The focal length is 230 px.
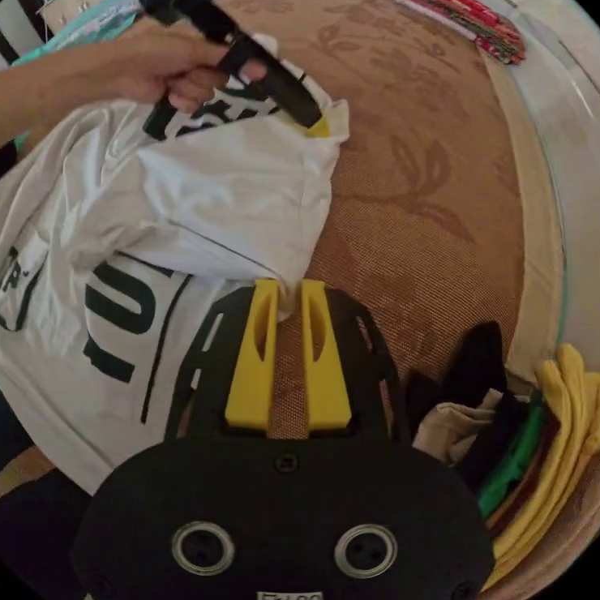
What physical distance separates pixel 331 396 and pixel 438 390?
0.780 feet

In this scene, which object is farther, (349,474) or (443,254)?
(443,254)

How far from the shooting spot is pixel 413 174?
282 mm

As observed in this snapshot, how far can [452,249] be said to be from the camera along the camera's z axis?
0.275 meters

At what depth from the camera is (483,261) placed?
0.280 metres

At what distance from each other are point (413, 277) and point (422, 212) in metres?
0.096

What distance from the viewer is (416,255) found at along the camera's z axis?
271 millimetres

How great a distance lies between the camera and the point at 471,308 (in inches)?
10.57

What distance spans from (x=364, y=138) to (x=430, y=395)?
0.356 meters

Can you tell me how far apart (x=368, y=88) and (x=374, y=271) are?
1.162ft

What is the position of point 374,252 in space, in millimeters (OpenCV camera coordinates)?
(90, -56, 262)

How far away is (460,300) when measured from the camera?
268 millimetres

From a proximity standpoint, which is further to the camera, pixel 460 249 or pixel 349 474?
pixel 460 249

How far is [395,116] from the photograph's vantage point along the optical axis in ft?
0.966

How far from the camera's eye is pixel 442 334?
26.1 cm

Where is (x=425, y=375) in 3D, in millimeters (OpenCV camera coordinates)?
(154, 93, 249)

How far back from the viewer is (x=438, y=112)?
312 mm

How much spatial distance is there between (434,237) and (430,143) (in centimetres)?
18.3

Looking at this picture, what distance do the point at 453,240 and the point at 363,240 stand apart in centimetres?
14.5

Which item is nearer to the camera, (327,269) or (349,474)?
(349,474)

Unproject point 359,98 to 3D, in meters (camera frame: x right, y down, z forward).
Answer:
(0.110, -0.342, 0.290)
